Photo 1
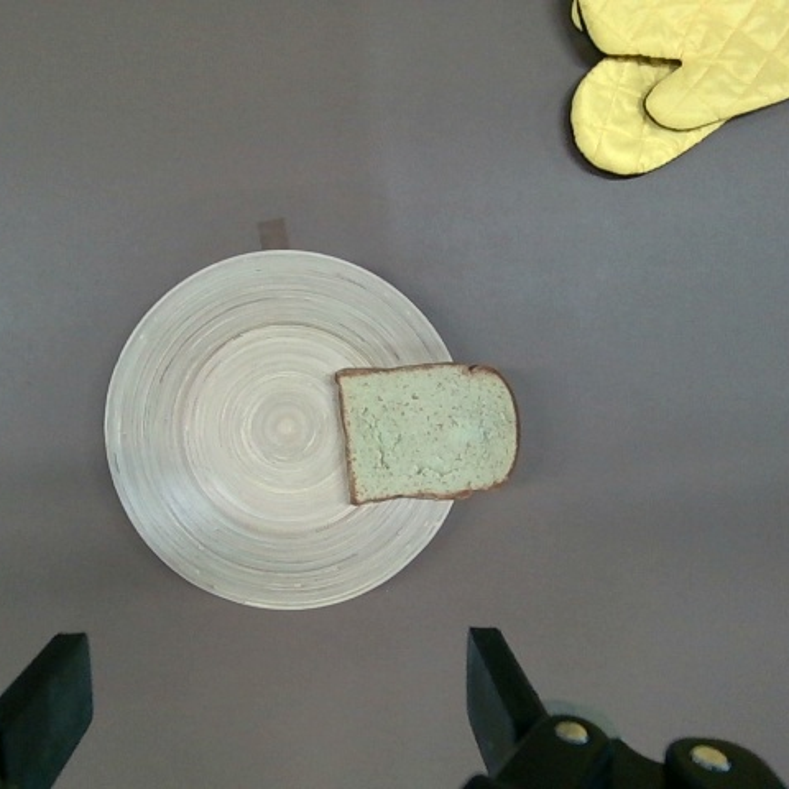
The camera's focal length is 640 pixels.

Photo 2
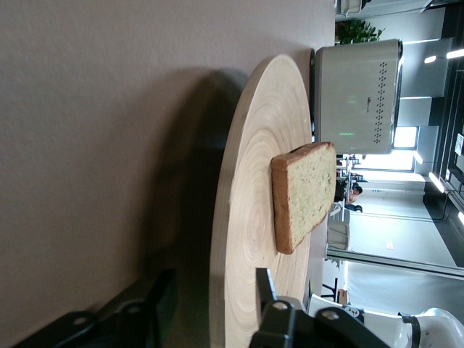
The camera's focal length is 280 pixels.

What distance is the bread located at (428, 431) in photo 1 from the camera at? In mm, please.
515 mm
